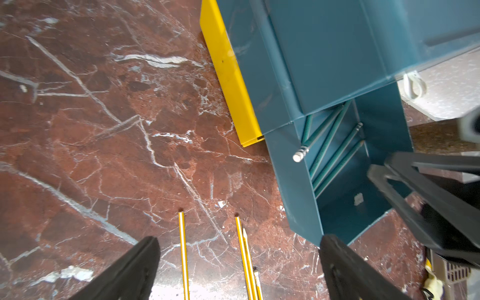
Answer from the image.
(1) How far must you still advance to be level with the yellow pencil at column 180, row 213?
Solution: 0.112 metres
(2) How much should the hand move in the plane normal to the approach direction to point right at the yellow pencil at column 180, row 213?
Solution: 0.082 metres left, then 0.095 metres down
